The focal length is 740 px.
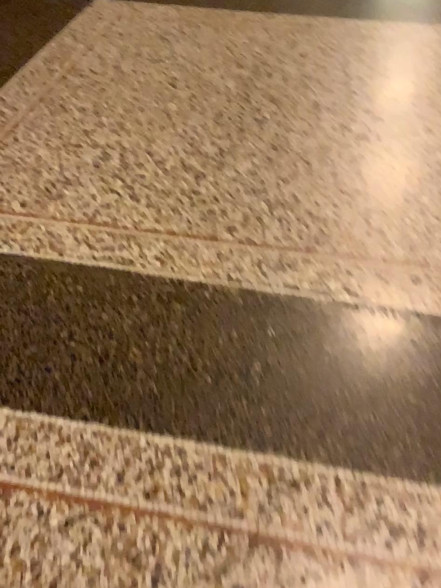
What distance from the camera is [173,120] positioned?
280 cm

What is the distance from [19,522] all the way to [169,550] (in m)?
0.29

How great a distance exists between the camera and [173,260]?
2.09 meters

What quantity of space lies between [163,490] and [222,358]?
1.30 ft

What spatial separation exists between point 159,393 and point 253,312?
36 centimetres

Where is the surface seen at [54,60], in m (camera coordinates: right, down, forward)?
(-0.74, -1.03, 3.25)

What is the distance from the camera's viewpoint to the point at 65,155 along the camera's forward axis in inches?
101

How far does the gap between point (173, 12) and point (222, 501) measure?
2985 mm

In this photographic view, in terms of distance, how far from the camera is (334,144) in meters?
2.66

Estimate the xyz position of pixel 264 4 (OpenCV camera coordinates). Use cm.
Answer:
(23, -154, 392)

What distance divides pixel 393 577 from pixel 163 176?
1.51m

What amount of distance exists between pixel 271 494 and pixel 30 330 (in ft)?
2.45

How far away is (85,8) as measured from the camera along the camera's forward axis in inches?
150

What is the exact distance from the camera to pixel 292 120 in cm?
282

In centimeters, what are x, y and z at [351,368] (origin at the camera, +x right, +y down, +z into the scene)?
(31, 17, 176)

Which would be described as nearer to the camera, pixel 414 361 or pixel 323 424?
pixel 323 424

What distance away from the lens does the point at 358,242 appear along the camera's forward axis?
86.0 inches

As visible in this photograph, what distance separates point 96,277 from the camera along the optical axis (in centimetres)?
202

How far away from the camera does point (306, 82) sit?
3.12 meters
